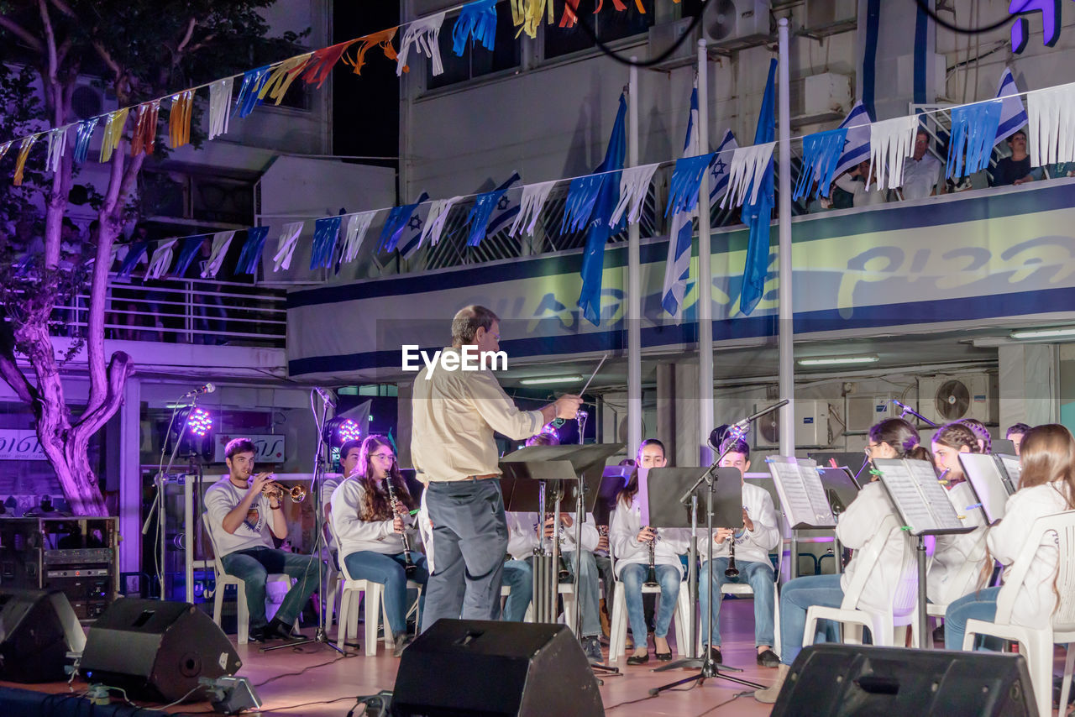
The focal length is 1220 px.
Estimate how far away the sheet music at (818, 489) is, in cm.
606.2
